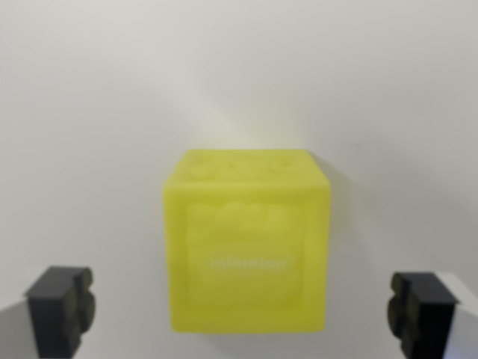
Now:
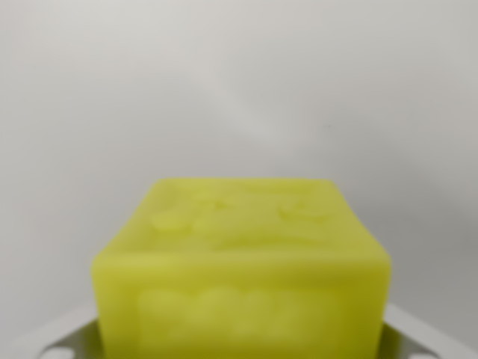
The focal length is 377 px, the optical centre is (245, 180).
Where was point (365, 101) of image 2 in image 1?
[405, 113]
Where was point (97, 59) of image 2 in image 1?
[53, 65]
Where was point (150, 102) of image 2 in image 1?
[125, 120]
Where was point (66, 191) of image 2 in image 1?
[21, 234]
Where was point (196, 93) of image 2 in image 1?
[184, 107]
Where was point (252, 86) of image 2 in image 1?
[257, 96]
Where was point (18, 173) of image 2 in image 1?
out of view
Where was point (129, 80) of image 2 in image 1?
[96, 91]
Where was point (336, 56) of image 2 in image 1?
[368, 55]
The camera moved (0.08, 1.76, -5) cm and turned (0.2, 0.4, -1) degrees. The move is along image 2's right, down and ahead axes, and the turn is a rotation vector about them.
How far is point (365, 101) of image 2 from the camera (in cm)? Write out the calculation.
Same point in image 1: (405, 113)
Lens distortion: small
Corrected for the turn = (405, 113) rotated by (-0.2, -0.4, 1) degrees = (403, 117)
Parallax in x = 403 - 365 = 38 px
Pixels from centre = 403 - 245 = 158 px
Depth = (focal length * move right - pixels from centre * move ahead) / parallax = (377 * 0.08 - 158 * (-5)) / 38 = (30.16 - (-790)) / 38 = 820.16 / 38 = 21.6 cm
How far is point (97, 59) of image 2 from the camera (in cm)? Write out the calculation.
Same point in image 1: (53, 65)
Lens distortion: small
Corrected for the turn = (53, 65) rotated by (-0.2, -0.4, 1) degrees = (52, 63)
Parallax in x = 52 - 97 = -45 px
Pixels from centre = 52 - 245 = -193 px
Depth = (focal length * move right - pixels from centre * move ahead) / parallax = (377 * 0.08 - (-193) * (-5)) / (-45) = (30.16 - 965) / (-45) = -934.84 / (-45) = 20.8 cm
